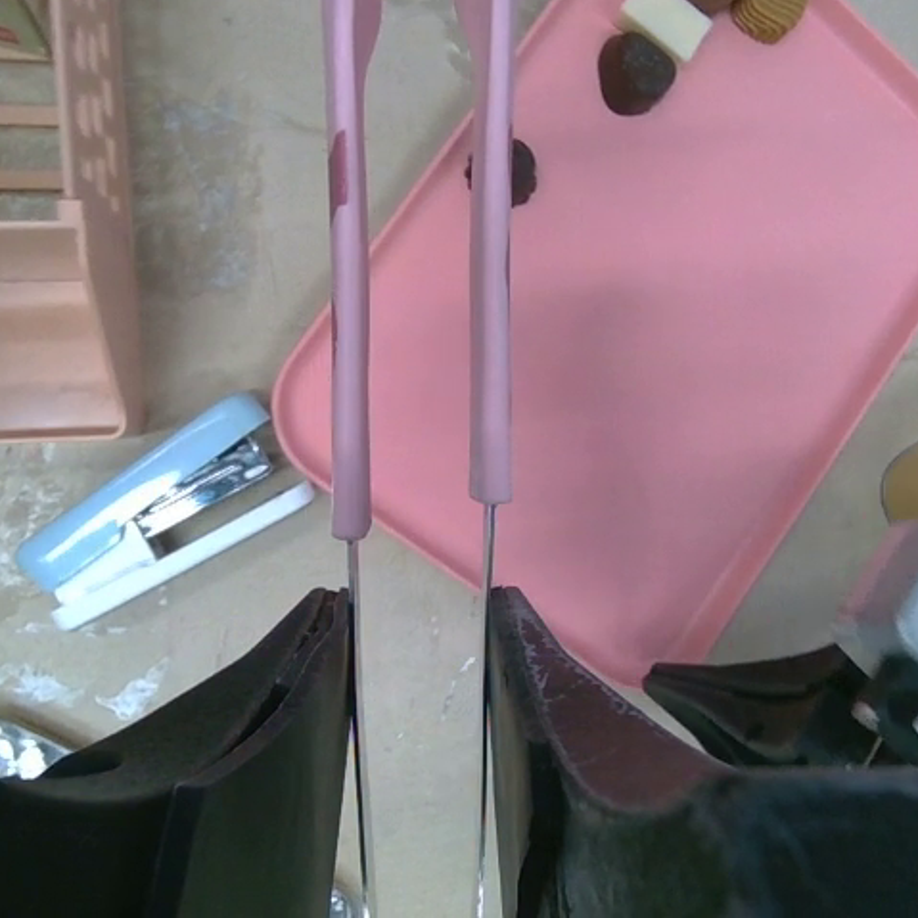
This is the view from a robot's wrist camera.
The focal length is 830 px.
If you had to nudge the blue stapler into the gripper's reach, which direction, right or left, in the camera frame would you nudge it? Right
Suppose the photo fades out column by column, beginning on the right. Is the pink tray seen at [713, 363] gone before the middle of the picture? Yes
